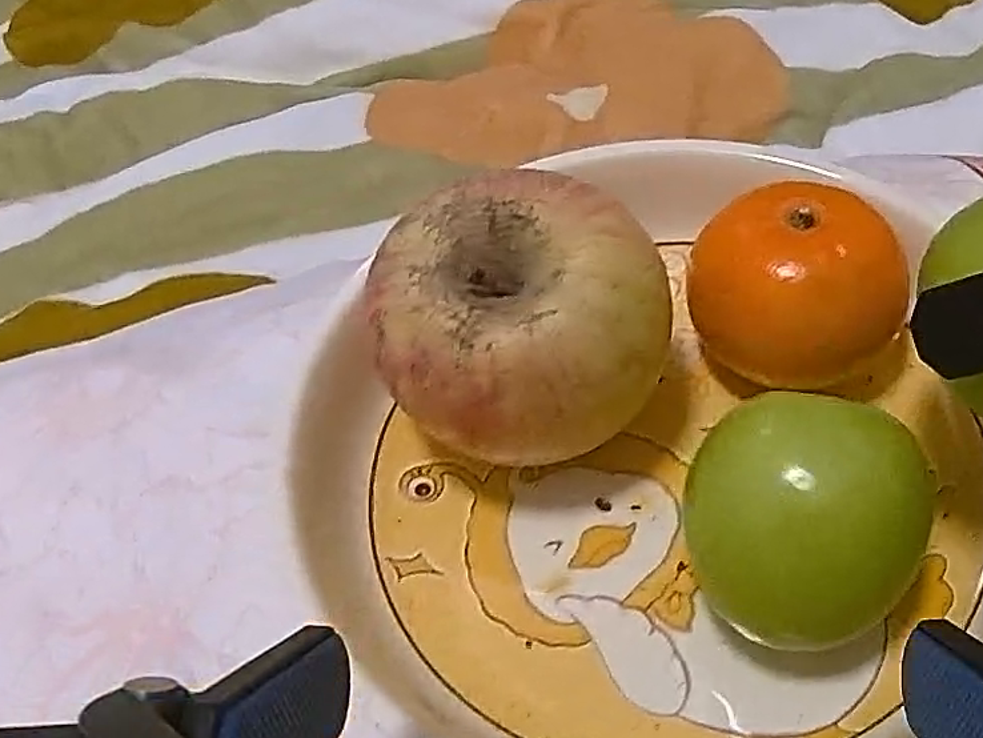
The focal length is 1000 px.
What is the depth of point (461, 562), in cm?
24.2
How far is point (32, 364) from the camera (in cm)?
29.9
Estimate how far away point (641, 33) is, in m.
0.666
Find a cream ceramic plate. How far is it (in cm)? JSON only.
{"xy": [432, 556], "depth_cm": 24.3}
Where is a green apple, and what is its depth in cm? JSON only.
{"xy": [810, 496], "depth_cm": 19.2}
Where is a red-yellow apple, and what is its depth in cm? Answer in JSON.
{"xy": [513, 297], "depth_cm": 21.9}
